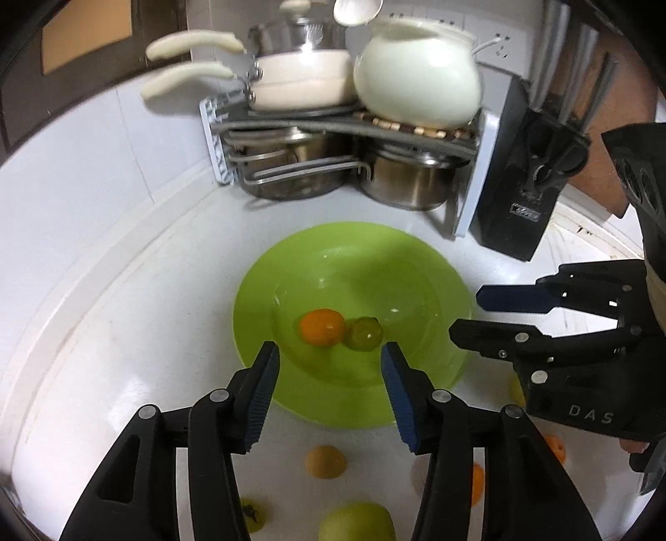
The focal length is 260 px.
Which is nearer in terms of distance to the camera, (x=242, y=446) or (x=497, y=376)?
(x=242, y=446)

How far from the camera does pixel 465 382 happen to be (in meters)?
0.19

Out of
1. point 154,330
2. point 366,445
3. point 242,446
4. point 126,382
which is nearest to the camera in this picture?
point 242,446

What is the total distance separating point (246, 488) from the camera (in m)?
0.14

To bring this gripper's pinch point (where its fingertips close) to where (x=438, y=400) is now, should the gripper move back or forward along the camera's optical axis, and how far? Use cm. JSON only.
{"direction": "back", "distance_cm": 5.9}

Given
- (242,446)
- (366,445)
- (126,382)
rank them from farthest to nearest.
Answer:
(126,382)
(366,445)
(242,446)

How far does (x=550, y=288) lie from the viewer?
0.377 feet

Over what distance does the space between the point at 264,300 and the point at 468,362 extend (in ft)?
0.65

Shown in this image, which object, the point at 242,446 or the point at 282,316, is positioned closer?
the point at 242,446

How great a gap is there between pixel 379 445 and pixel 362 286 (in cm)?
15.1

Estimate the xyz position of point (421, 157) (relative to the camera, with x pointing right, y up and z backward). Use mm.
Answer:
(114, 156, -279)

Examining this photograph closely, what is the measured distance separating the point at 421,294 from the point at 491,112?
21.8cm

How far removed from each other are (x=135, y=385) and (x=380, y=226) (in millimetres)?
320

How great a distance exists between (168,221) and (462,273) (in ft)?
1.40

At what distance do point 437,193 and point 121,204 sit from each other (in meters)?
0.46

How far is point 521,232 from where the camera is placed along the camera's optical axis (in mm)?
258

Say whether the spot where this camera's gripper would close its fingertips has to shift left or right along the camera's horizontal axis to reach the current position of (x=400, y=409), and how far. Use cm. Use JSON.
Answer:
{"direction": "right", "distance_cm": 2.6}

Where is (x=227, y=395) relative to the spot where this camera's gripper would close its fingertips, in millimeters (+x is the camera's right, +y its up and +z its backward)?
(-34, -4, 55)

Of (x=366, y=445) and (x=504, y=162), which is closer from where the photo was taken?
(x=366, y=445)

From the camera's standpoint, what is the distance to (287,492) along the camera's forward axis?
0.14 meters

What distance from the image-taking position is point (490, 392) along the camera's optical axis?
0.585 ft

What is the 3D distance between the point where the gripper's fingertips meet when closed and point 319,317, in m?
0.07

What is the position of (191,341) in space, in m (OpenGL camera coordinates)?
(-0.136, -0.058, -0.220)

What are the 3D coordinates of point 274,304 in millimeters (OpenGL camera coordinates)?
(-53, -21, -236)

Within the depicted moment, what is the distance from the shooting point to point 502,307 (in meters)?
0.14

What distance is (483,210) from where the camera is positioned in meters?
0.30

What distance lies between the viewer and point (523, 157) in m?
0.20
